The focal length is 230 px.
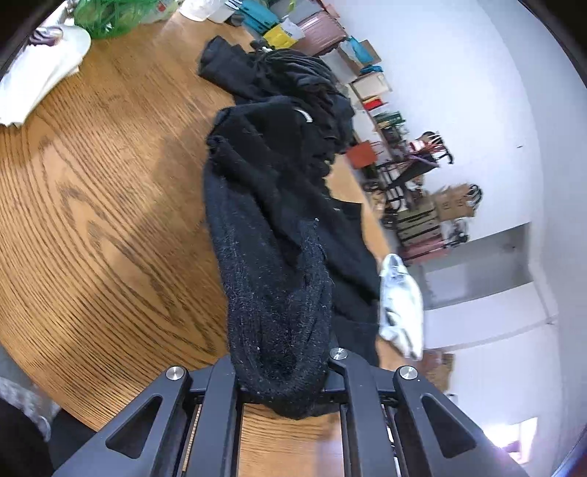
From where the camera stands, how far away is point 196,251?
17.3 centimetres

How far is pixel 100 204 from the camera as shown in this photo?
0.115 m

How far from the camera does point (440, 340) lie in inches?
117.86

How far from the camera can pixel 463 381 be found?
2.290m

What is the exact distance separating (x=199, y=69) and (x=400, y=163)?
2.112 meters

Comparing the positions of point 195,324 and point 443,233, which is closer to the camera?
point 195,324

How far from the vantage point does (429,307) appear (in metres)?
3.769

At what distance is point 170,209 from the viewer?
16.2 cm

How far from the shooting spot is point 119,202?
0.418ft

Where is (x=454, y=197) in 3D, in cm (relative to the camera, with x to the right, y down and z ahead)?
(201.3, -67.5, 220.3)

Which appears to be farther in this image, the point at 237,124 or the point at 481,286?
the point at 481,286

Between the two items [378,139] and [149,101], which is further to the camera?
[378,139]

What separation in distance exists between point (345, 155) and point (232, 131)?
2.078 m

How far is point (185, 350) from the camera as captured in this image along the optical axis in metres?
0.142

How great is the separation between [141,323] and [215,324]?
0.200 ft

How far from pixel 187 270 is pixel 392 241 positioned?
270.9 cm

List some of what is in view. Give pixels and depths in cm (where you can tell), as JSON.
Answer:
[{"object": "worktop", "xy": [91, 219]}, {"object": "red bag", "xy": [361, 154], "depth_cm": 192.6}, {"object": "white cloth", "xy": [33, 76]}]

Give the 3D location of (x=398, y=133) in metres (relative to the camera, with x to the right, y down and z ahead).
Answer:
(1.137, -1.258, 1.961)
